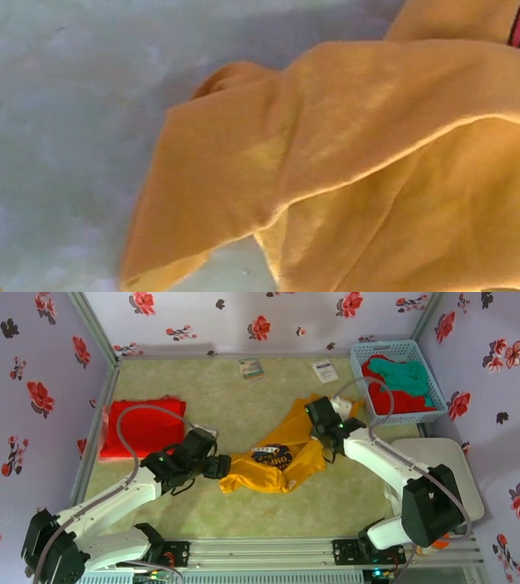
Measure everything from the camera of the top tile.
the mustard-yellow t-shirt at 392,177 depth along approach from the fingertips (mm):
62
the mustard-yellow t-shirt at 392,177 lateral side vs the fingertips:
right
